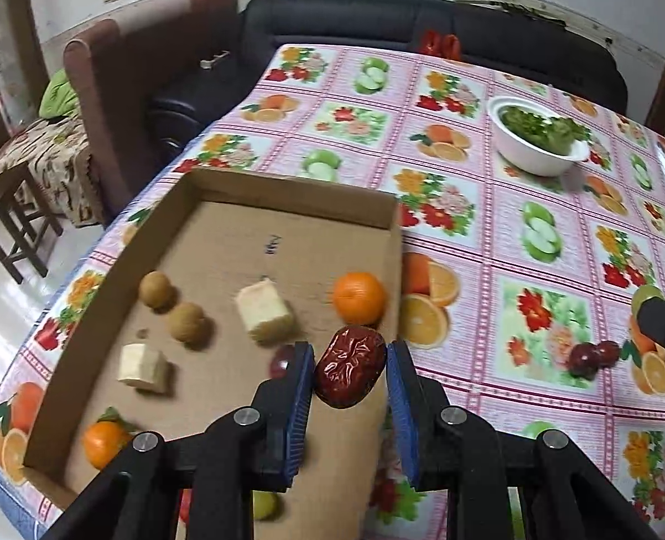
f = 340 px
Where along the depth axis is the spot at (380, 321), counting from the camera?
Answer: 0.225 m
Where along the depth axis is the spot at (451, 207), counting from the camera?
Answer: 0.323 m
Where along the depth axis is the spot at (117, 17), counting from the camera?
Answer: 0.801 m
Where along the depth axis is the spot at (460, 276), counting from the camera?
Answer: 0.272 m
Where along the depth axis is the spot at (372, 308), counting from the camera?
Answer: 0.221 m
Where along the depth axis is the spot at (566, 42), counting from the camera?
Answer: 0.978 m
